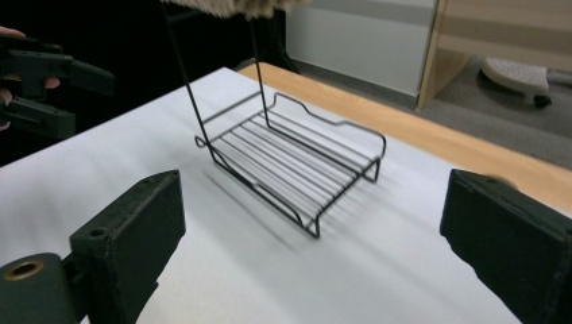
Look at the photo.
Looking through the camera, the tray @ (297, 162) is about 398 mm away.
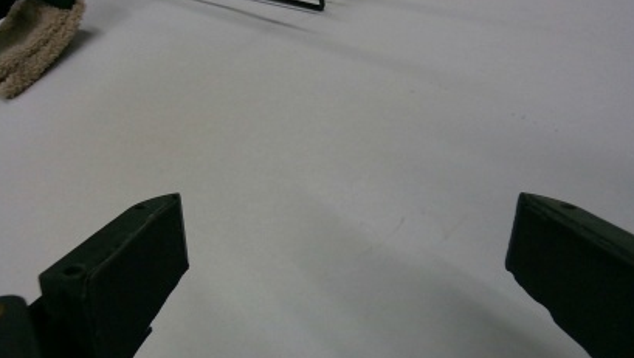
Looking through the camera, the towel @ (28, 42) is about 327 mm away.
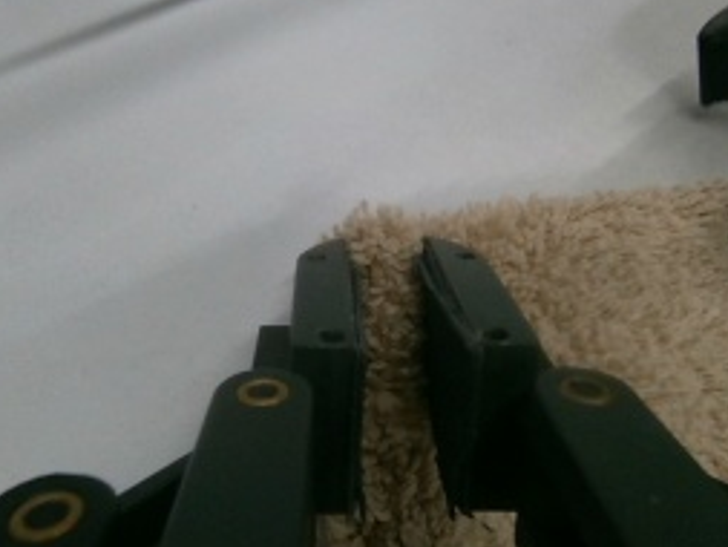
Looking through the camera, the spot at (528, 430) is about 70 mm away.
